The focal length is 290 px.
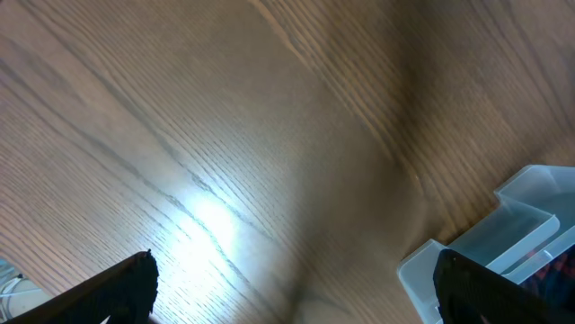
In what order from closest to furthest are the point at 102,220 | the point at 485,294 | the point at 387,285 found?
1. the point at 485,294
2. the point at 102,220
3. the point at 387,285

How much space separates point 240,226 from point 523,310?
34.4cm

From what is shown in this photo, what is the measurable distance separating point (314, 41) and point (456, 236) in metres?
0.320

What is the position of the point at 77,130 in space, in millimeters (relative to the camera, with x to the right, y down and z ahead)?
(-261, -40, 356)

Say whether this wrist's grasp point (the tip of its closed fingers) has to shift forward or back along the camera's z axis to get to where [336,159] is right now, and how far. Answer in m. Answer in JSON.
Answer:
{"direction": "forward", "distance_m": 0.278}

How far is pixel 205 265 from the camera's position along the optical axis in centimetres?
38.7

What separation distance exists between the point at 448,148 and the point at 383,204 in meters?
0.112

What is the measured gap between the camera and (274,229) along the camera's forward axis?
38.4 centimetres

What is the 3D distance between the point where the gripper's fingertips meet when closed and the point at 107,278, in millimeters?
50

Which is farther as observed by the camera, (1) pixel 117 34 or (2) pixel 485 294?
(1) pixel 117 34

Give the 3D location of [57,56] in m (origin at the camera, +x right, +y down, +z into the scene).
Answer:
(-0.276, -0.126, 0.343)

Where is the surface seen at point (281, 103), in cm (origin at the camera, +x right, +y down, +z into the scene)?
(-1.0, -7.3, 36.1)

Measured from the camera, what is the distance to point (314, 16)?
348 mm

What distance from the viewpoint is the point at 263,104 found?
360mm

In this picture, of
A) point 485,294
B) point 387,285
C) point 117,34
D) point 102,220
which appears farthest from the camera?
point 387,285

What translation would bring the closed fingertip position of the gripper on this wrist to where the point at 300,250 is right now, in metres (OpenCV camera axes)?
(0.016, 0.084, 0.294)

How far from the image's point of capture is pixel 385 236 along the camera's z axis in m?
0.391

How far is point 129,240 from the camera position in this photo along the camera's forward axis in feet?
1.241

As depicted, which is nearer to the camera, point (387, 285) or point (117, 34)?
point (117, 34)

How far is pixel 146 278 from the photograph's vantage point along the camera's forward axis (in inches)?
3.52

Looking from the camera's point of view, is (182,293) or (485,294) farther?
(182,293)

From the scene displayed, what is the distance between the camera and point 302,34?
0.350 m

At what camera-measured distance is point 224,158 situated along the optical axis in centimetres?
36.8

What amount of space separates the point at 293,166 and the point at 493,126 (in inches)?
10.46

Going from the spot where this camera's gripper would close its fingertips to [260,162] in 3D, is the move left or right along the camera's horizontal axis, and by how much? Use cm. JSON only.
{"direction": "left", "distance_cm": 3.6}

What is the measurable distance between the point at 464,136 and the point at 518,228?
12.3 centimetres

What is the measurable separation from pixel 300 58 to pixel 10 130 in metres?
0.365
